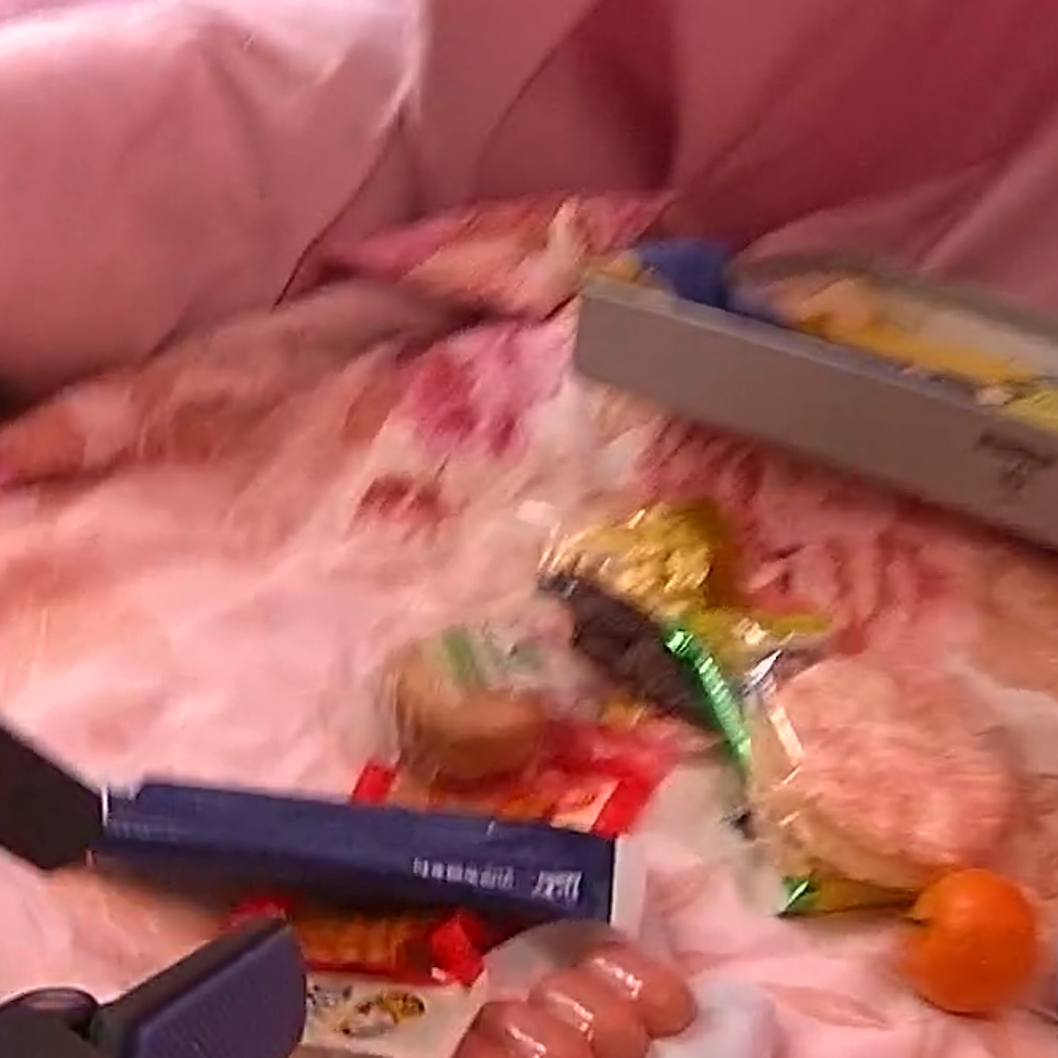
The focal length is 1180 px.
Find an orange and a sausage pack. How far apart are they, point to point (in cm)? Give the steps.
Orange: pixel (974, 937), depth ≈ 26.6 cm
Sausage pack: pixel (572, 1038), depth ≈ 23.8 cm
Difference across the image ≈ 9.3 cm
Depth difference = 26.6 - 23.8 = 2.8 cm
Straight-line distance = √(difference across the image² + depth difference²) = √(9.3² + 2.8²) = 9.7 cm
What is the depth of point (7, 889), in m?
0.23
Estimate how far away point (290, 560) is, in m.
0.40
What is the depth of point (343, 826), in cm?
27.8
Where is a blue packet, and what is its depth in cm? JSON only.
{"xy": [373, 846], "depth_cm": 27.2}
